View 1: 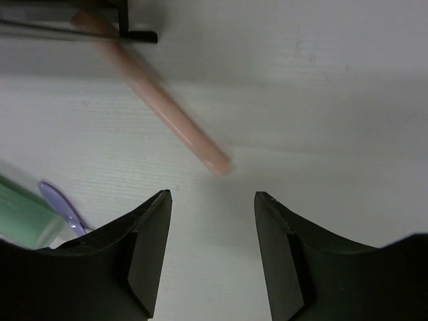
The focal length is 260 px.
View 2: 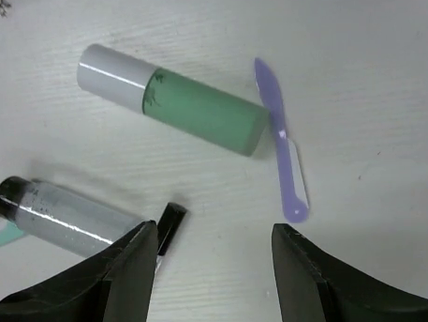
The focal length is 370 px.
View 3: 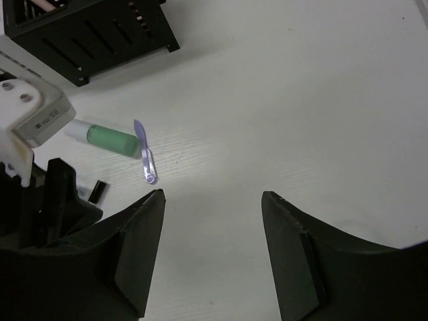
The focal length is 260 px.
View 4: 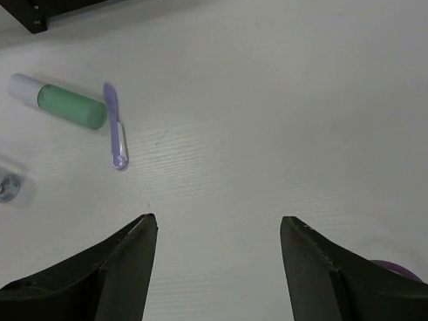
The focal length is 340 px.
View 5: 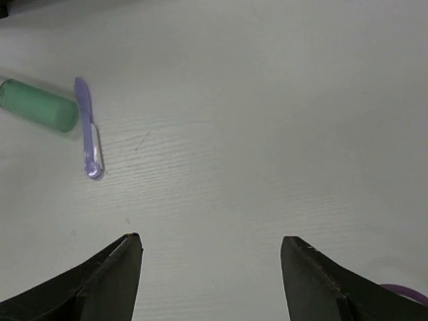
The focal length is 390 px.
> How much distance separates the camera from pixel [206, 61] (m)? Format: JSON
{"answer_m": 0.379}
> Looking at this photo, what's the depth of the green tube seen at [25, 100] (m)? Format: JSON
{"answer_m": 0.359}
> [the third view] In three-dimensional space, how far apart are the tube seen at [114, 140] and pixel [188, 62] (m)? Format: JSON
{"answer_m": 0.168}
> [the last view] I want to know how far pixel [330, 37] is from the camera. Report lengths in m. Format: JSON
{"answer_m": 0.370}
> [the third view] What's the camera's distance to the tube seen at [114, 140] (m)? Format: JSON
{"answer_m": 0.380}
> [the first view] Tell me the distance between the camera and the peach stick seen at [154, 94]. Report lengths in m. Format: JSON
{"answer_m": 0.166}
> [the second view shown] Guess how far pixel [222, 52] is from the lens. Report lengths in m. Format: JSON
{"answer_m": 0.236}
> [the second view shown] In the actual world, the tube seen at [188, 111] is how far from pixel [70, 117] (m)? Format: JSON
{"answer_m": 0.094}
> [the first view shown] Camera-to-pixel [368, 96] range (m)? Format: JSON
{"answer_m": 0.159}
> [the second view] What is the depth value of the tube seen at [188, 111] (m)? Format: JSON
{"answer_m": 0.213}
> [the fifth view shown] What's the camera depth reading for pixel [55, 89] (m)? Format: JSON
{"answer_m": 0.391}
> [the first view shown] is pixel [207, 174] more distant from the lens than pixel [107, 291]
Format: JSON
{"answer": true}
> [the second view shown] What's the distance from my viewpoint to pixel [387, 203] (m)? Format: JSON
{"answer_m": 0.227}
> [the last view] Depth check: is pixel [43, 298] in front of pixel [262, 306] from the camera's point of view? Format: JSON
{"answer": true}
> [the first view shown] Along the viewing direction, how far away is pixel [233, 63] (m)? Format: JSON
{"answer_m": 0.160}
